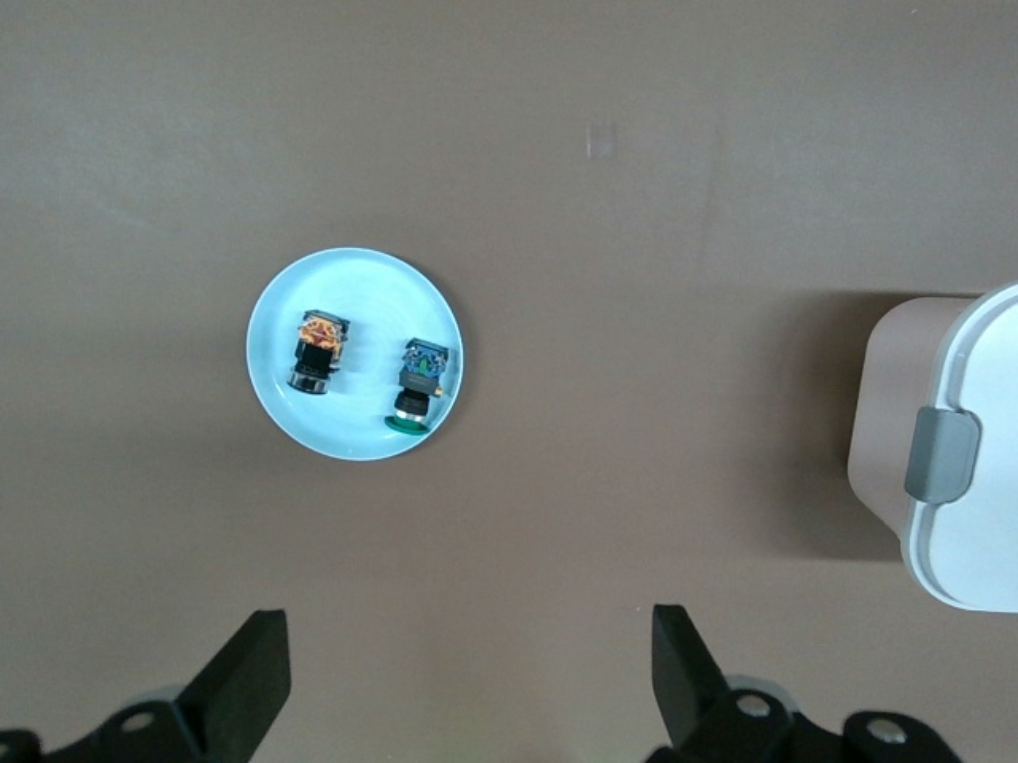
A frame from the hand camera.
(1) How far off is the grey clip from whoever took this picture?
Solution: 408 millimeters
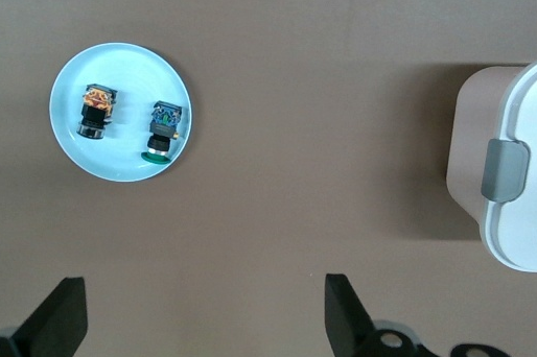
(2) How far off is the grey clip from whoever took this picture?
Solution: 408 millimeters
